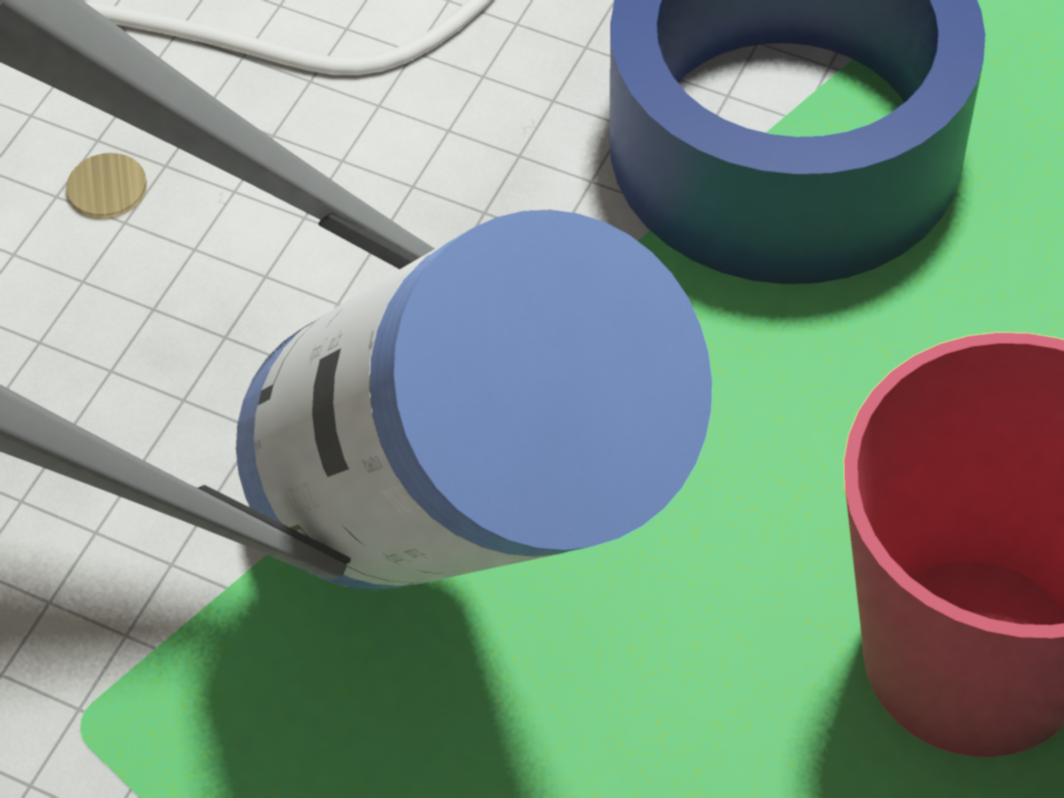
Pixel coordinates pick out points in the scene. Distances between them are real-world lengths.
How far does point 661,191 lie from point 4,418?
22.6 cm

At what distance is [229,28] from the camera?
0.73 m

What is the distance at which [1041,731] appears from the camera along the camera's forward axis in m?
0.58

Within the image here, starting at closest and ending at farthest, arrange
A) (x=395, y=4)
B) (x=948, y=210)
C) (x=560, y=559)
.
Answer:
(x=560, y=559)
(x=948, y=210)
(x=395, y=4)

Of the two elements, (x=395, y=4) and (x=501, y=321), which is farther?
(x=395, y=4)

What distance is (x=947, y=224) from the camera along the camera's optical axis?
26.81 inches

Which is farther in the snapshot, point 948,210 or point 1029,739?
point 948,210

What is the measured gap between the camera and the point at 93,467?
506 millimetres

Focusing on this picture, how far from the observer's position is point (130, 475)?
1.673 feet

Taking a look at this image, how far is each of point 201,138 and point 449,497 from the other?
11.8 centimetres

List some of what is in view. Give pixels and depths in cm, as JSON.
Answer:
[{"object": "coin", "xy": [106, 185], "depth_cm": 69.3}]

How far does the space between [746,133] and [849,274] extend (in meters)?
0.06

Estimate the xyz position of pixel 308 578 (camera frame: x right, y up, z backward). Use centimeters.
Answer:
(-5.7, -4.6, -62.2)

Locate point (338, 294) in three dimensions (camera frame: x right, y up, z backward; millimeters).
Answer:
(-53, 29, -673)

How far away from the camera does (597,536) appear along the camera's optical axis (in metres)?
0.47

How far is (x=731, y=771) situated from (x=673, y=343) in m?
0.15

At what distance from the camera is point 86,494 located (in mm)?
638

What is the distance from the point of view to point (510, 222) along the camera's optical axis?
1.534 ft
